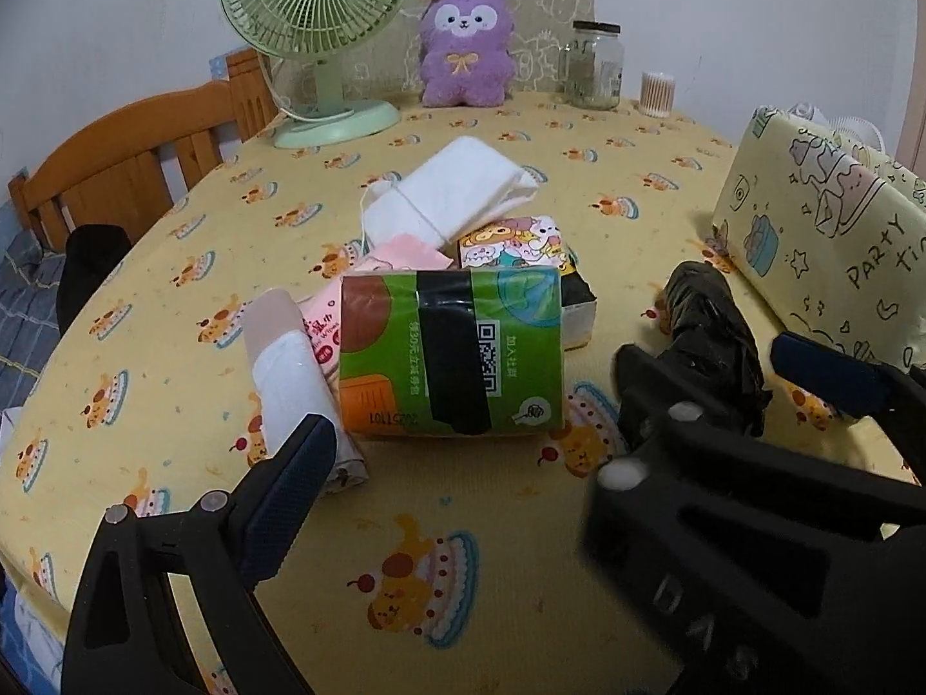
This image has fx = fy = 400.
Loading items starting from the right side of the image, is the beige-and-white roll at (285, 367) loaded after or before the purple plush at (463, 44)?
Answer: after
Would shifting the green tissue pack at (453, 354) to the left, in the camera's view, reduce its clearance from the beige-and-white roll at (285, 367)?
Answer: yes
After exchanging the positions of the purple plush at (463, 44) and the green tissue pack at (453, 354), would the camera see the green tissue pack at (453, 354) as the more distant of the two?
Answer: yes
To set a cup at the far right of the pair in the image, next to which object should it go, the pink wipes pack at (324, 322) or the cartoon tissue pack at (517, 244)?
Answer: the cartoon tissue pack
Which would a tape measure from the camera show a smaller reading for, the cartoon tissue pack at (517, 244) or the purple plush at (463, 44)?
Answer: the cartoon tissue pack
